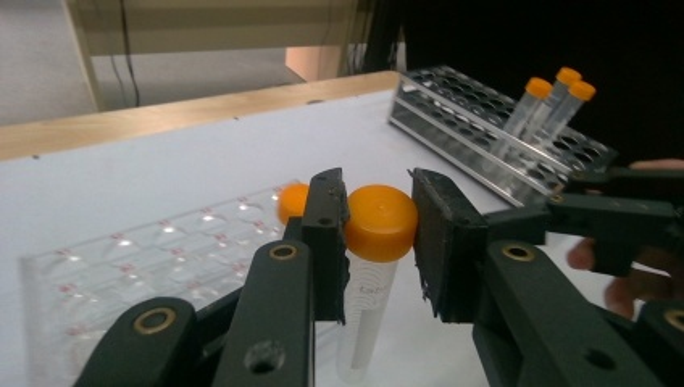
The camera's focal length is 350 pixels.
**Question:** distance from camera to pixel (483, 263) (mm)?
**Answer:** It's about 76 mm away.

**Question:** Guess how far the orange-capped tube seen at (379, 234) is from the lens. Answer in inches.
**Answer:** 3.6 in or so.

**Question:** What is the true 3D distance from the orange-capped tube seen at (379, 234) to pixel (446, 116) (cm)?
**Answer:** Around 38.4 cm.

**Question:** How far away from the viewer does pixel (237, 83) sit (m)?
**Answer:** It's roughly 2.070 m from the lens.

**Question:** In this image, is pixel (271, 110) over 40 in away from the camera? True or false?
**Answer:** False.

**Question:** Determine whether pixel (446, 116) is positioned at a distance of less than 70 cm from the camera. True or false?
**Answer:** True.

